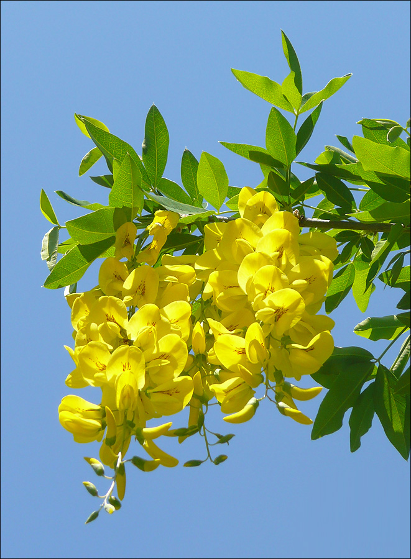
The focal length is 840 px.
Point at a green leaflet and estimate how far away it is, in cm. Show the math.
Location: (392, 410)
Endpoints: (380, 364), (406, 459)
Apparent size = sqrt((406 - 380)^2 + (459 - 364)^2) = 98 px
True size ≈ 5.1 cm
Depth = focal length * true size / apparent size = 840 * 5.1 / 98 = 43.7 cm
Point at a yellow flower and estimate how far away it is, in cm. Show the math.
Location: (81, 418)
Endpoints: (63, 398), (101, 439)
Apparent size = sqrt((101 - 63)^2 + (439 - 398)^2) = 56 px
True size ≈ 2.5 cm
Depth = focal length * true size / apparent size = 840 * 2.5 / 56 = 37.5 cm
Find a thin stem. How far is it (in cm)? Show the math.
Location: (345, 225)
Endpoints: (299, 221), (408, 230)
Apparent size = sqrt((408 - 299)^2 + (230 - 221)^2) = 109 px
True size ≈ 5.8 cm
Depth = focal length * true size / apparent size = 840 * 5.8 / 109 = 44.7 cm
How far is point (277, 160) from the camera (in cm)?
46.2
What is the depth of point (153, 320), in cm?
38.9
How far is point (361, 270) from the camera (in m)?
0.521
